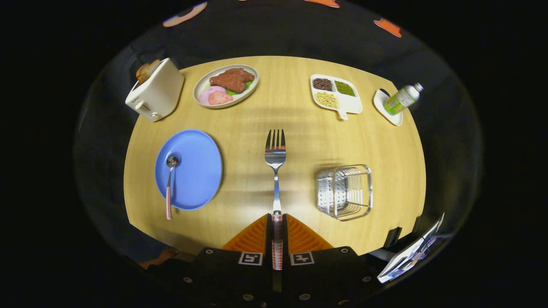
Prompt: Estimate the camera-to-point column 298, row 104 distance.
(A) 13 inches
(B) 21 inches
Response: (A) 13 inches

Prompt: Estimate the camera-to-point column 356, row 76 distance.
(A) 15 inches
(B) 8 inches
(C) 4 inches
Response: (A) 15 inches

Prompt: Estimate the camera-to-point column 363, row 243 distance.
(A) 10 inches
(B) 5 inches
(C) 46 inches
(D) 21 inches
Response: (A) 10 inches

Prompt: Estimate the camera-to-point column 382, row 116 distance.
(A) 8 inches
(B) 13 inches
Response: (B) 13 inches

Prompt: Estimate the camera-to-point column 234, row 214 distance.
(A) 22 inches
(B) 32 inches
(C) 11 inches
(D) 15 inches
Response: (C) 11 inches

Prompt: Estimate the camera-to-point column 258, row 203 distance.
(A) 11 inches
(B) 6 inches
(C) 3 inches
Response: (A) 11 inches

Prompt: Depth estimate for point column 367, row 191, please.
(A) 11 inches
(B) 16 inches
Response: (A) 11 inches

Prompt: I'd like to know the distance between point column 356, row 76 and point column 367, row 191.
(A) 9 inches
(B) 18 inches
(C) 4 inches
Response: (B) 18 inches

